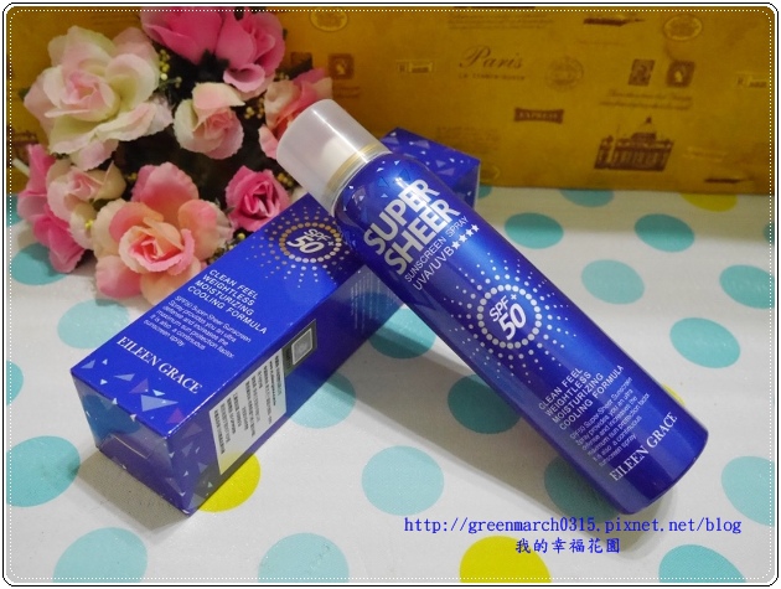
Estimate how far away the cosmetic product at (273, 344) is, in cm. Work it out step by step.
Edges: (112, 459), (438, 143)
True size ~ 19.8 cm
Apparent size = sqrt((438 - 112)**2 + (459 - 143)**2) = 454 px
Focal length ~ 810 px
Depth = focal length * true size / apparent size = 810 * 19.8 / 454 = 35.3 cm
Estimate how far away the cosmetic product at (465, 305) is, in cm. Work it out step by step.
Edges: (295, 117), (677, 483)
True size ~ 20.3 cm
Apparent size = sqrt((677 - 295)**2 + (483 - 117)**2) = 529 px
Depth = focal length * true size / apparent size = 810 * 20.3 / 529 = 31.1 cm
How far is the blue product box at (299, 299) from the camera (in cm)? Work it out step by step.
Edges: (110, 460), (432, 141)
True size ~ 19.8 cm
Apparent size = sqrt((432 - 110)**2 + (460 - 141)**2) = 453 px
Depth = focal length * true size / apparent size = 810 * 19.8 / 453 = 35.4 cm
